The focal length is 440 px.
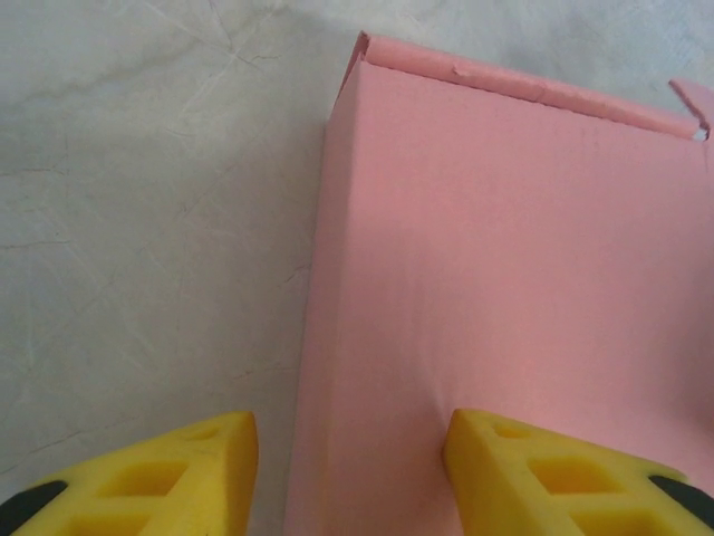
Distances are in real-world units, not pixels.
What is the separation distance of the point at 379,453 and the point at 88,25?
4.64 inches

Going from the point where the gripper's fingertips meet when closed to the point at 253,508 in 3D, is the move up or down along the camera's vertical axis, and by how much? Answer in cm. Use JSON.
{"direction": "down", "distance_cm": 2.6}

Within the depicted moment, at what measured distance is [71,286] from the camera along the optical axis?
0.095 m

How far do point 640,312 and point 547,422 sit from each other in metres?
0.041

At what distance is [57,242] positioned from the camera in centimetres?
9.4

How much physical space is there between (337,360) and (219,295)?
1.66 inches

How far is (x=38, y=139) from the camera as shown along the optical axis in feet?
0.310

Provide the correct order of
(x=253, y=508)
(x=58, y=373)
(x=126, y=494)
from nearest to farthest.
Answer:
(x=126, y=494) < (x=58, y=373) < (x=253, y=508)

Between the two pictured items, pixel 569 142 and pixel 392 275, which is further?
pixel 569 142

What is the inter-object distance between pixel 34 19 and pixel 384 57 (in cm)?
7.9

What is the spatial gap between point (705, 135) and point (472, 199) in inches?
3.40

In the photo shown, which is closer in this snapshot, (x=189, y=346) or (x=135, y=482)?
(x=135, y=482)

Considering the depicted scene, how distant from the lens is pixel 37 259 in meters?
0.092

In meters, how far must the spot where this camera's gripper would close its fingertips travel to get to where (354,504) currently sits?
0.013

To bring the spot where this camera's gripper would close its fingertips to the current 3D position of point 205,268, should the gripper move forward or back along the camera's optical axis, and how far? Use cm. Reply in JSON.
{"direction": "forward", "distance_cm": 2.0}

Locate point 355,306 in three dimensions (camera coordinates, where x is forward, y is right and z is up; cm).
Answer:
(9.1, 0.1, -0.8)

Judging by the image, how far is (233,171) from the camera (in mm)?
120

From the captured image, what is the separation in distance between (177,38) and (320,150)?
1.93 inches

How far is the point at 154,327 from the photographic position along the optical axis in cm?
10.4

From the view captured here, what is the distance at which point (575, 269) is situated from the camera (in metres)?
0.109

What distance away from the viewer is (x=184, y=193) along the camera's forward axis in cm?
11.2

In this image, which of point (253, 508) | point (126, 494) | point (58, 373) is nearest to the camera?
point (126, 494)

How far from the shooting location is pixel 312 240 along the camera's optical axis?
132 mm

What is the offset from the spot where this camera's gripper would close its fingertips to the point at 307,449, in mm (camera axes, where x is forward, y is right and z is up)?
(9, -11, -7)

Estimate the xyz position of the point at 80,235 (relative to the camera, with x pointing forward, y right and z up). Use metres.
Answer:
(0.097, -0.060, 0.008)

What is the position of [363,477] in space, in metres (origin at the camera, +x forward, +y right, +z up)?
(0.085, 0.002, -0.041)
